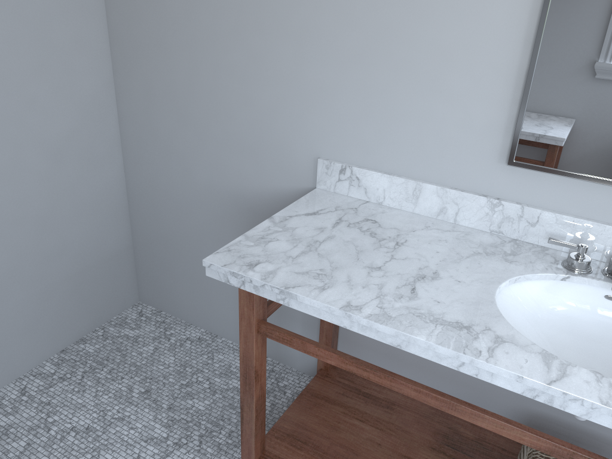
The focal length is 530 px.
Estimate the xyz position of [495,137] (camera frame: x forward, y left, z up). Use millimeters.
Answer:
(1528, -547, 264)

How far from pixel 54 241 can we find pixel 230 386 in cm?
94

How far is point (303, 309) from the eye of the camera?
1.29m

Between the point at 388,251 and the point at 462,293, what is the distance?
0.84 feet

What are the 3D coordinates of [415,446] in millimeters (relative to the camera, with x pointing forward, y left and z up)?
(1765, -363, -724)

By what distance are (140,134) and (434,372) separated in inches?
60.4

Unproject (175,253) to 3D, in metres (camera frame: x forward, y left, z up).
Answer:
(2.44, 0.60, -0.11)

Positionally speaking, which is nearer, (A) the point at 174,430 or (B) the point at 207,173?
(A) the point at 174,430

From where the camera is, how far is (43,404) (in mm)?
2070

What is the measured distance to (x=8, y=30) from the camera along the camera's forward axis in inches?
70.6

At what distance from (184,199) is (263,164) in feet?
1.55

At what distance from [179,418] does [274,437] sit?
0.47 meters

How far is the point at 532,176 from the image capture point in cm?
152

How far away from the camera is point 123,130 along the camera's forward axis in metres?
2.31

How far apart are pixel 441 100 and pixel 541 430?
1.17 meters

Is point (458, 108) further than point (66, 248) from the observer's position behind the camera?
No

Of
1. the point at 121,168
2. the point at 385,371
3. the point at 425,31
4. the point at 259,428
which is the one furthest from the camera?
the point at 121,168

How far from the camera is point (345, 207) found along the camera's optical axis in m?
1.75

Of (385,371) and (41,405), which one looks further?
(41,405)

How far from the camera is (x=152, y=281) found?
260 centimetres

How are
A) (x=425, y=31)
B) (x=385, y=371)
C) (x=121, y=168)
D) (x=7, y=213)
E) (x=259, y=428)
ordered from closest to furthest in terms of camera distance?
(x=385, y=371), (x=425, y=31), (x=259, y=428), (x=7, y=213), (x=121, y=168)

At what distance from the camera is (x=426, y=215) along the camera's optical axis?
1706mm

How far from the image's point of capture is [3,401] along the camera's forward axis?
2075 mm
